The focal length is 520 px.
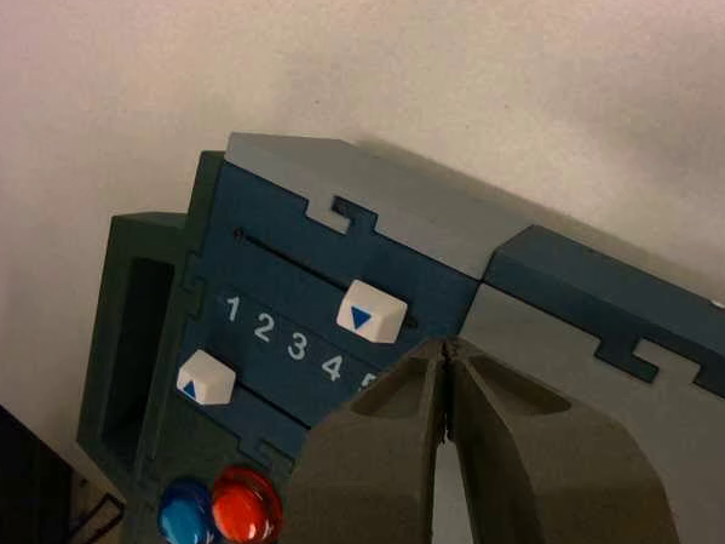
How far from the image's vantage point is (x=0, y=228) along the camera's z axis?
1.310ft

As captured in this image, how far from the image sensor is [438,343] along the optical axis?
0.432 ft

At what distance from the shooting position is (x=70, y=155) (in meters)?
0.349

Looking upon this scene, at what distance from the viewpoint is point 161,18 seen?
29.3 cm

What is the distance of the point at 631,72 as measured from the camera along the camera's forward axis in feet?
0.625

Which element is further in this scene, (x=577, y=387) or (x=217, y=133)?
(x=217, y=133)

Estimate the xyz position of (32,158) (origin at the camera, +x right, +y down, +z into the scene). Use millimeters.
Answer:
(-222, -77, 367)

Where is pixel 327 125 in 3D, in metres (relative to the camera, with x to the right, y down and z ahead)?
(-0.017, -0.073, 0.258)

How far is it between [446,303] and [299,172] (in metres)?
0.063

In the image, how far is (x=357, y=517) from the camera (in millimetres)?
70

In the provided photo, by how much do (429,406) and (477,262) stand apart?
0.064 meters

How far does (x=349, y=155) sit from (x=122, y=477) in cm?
17.6

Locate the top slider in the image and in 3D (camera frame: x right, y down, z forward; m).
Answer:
(372, 310), at (0.003, 0.011, 0.152)

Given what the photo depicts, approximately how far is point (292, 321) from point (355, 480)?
112 mm

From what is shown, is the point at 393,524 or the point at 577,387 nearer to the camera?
the point at 393,524

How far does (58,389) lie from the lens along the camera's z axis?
1.334 feet

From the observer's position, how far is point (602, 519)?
0.218ft

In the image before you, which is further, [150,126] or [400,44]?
[150,126]
